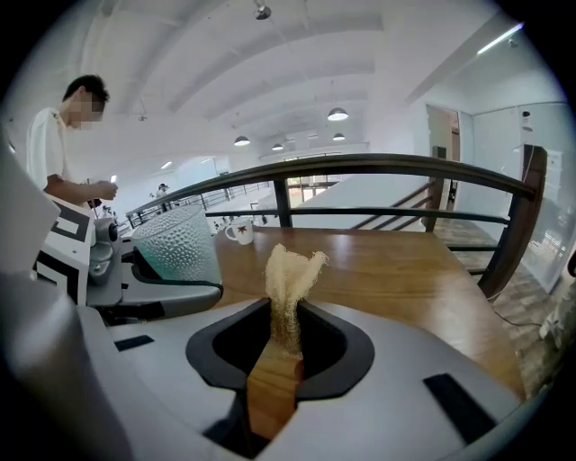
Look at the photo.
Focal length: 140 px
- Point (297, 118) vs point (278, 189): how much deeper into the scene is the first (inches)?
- Point (297, 118) is farther by 128.7 inches.
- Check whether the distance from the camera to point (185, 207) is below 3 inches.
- No.
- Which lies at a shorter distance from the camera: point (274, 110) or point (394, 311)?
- Point (394, 311) is closer to the camera.
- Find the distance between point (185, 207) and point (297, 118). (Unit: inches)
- Roughly 212.1 inches in a straight line.
